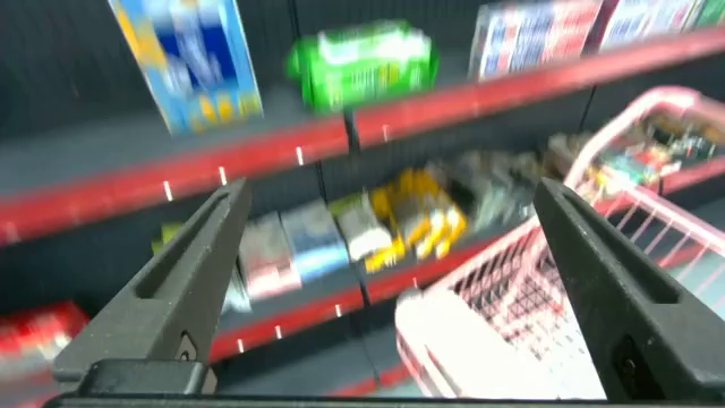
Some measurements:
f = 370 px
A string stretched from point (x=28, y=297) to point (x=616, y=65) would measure 53.4 in.
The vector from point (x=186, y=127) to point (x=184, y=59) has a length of 3.9 in.
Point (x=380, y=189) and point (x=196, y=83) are 22.2 in apart.
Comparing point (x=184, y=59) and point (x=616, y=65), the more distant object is point (x=616, y=65).
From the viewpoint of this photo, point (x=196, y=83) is 19.8 in away.
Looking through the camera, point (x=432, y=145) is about 38.9 in away.
